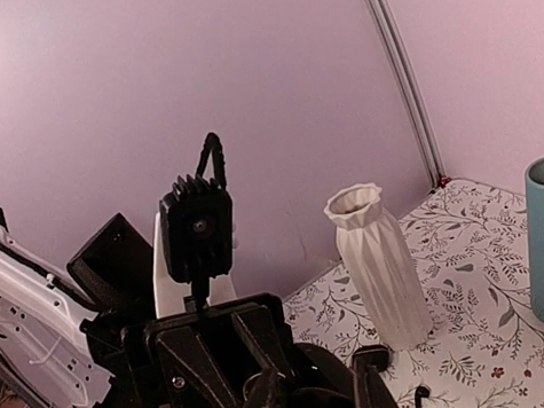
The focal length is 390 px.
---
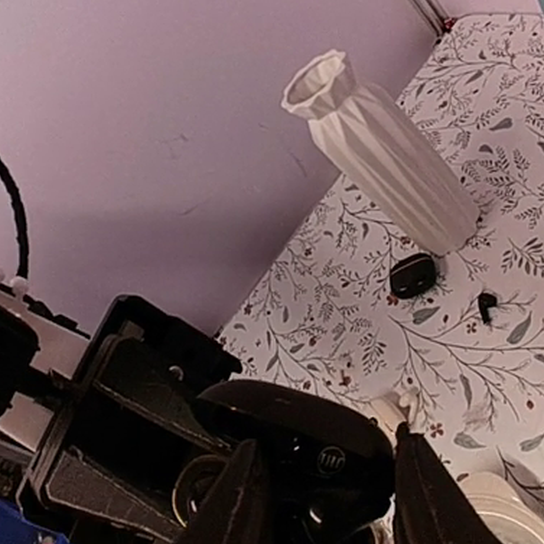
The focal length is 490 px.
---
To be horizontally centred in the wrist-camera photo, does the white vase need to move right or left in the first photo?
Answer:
left
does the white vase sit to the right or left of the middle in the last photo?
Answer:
right
